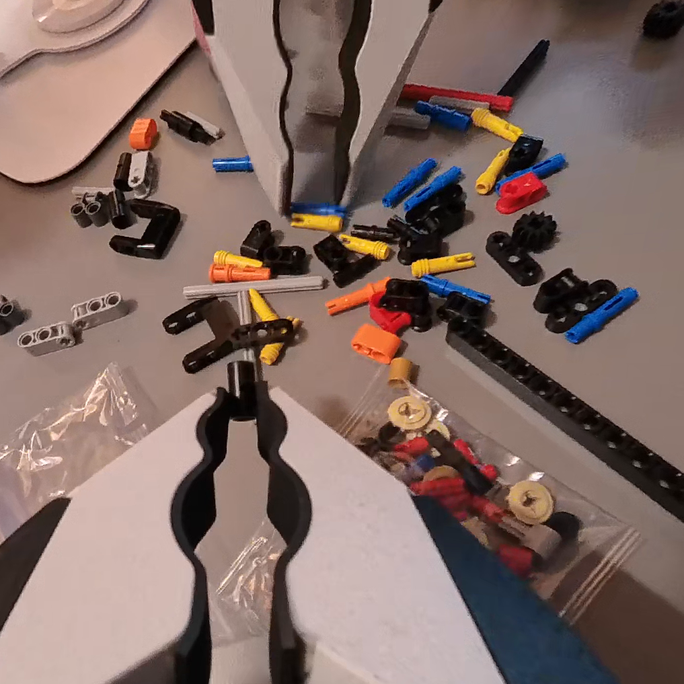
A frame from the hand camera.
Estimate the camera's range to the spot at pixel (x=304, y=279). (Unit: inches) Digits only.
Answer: 8.3
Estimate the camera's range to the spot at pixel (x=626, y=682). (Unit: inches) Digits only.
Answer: 5.5
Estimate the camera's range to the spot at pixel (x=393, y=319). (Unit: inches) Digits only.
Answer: 7.8
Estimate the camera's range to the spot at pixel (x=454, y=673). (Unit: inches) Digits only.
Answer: 2.5
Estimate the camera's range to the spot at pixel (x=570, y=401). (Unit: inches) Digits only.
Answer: 6.9
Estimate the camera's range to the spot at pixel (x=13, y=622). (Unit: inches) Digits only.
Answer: 2.3
